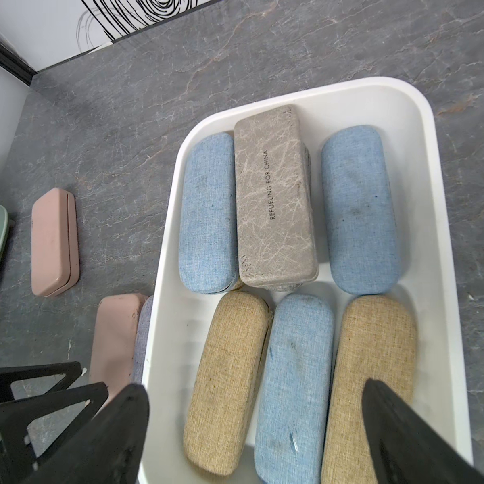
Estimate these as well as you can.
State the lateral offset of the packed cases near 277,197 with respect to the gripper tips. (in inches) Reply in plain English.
Measured sideways from the fingers, the position of the packed cases near 277,197 is 0.7in to the right.

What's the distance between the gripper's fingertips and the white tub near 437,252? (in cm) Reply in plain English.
Distance from the claw tips to the white tub near 437,252 is estimated at 16.5cm.

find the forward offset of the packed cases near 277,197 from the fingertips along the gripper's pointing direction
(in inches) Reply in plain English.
Along the tool axis, the packed cases near 277,197 sits beyond the tool tip by 6.8in.

